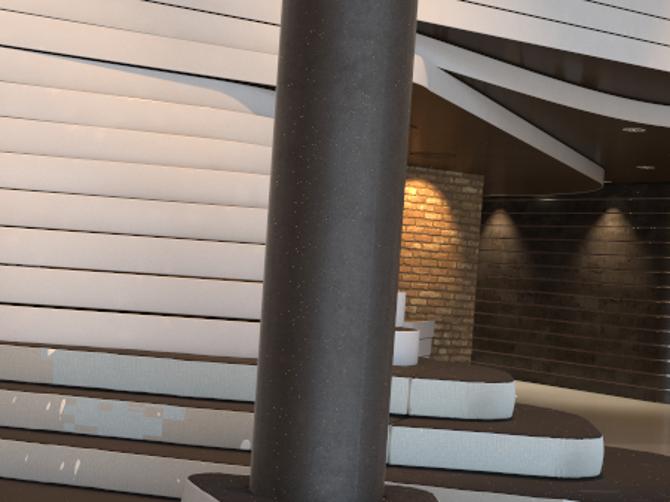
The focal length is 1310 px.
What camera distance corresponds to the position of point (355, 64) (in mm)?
3473

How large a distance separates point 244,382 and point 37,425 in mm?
906

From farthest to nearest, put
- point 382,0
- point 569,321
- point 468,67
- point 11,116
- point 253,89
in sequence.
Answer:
point 569,321 → point 468,67 → point 253,89 → point 11,116 → point 382,0

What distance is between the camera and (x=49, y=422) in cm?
559

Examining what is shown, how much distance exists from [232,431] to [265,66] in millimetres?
2588

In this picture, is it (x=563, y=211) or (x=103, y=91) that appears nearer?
(x=103, y=91)

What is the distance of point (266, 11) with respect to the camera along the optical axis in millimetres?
7412

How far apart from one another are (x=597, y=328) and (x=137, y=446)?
12212 mm

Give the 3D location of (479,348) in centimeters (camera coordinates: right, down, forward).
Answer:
(207, 140, 1880)

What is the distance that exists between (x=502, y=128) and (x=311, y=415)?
7057 millimetres

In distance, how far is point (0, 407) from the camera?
5.64 metres

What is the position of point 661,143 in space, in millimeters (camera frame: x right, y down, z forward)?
(2989, -981, 12034)

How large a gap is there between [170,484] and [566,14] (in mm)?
4782

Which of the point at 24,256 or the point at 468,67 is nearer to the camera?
the point at 24,256

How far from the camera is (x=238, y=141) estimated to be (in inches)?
279

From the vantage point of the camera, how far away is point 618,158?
44.7ft

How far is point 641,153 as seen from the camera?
13.0m

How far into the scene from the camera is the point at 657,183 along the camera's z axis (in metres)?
16.4

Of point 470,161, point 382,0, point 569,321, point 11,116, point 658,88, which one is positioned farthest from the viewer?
point 569,321

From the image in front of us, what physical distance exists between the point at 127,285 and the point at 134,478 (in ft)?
3.83

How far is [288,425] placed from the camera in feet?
11.4

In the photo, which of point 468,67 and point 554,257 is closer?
point 468,67

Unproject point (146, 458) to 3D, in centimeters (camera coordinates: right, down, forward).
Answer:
(-76, 83, 523)
